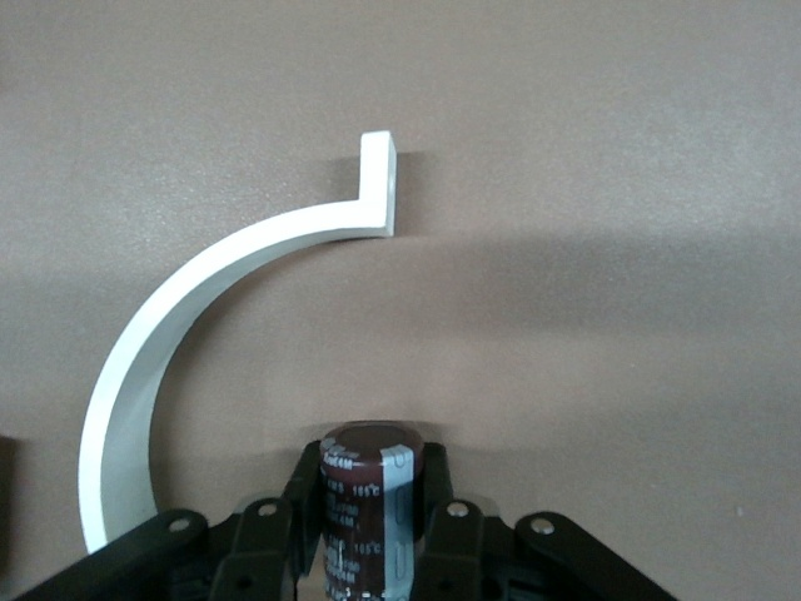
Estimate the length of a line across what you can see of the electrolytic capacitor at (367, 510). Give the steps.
Actual span ≈ 2.4 cm
Endpoints: (324, 510), (413, 510)
Span in pixels = 413 - 324 = 89 px
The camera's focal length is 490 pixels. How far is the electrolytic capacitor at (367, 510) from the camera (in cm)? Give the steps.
Depth = focal length × actual span / span in pixels = 490 × 2.4 / 89 = 13.2 cm
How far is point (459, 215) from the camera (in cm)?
14.7
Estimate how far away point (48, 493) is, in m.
0.162
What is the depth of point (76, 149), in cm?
14.9
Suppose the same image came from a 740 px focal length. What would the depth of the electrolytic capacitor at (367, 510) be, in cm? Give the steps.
Depth = focal length × actual span / span in pixels = 740 × 2.4 / 89 = 20.0 cm
